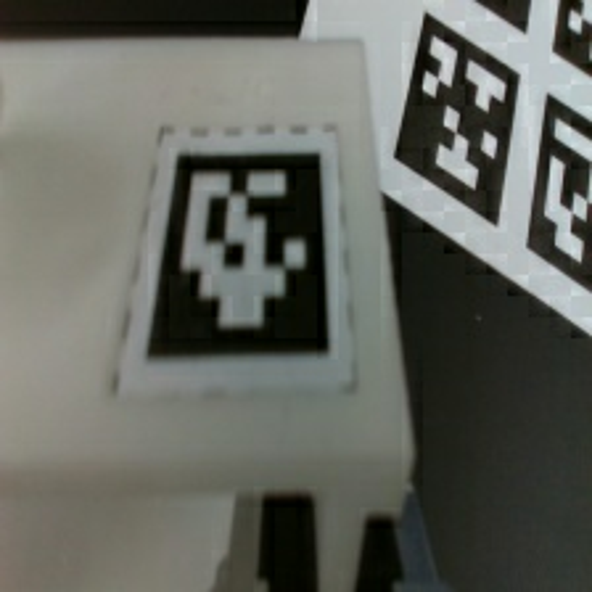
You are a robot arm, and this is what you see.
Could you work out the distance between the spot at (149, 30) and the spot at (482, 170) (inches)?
approximately 6.3 inches
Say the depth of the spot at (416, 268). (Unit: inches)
approximately 7.1 inches
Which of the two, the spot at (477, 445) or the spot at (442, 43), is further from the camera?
the spot at (442, 43)
